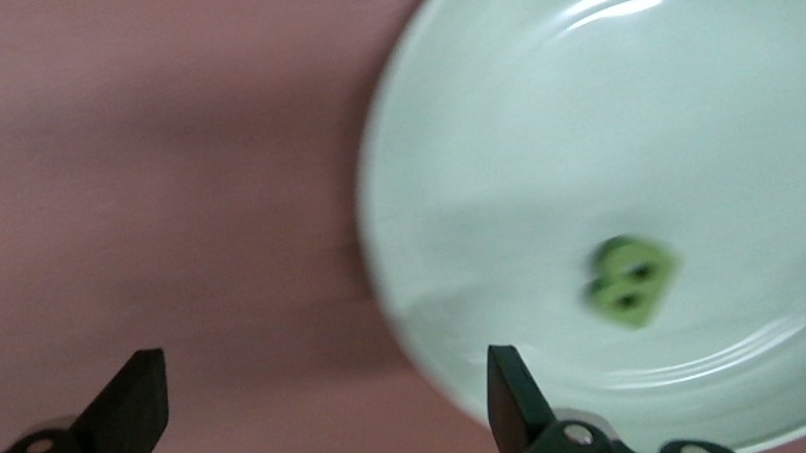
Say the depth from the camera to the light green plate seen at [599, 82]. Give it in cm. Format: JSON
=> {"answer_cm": 18}
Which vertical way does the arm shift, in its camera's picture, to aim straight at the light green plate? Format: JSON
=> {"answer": "up"}
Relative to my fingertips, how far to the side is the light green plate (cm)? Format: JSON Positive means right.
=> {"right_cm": 9}
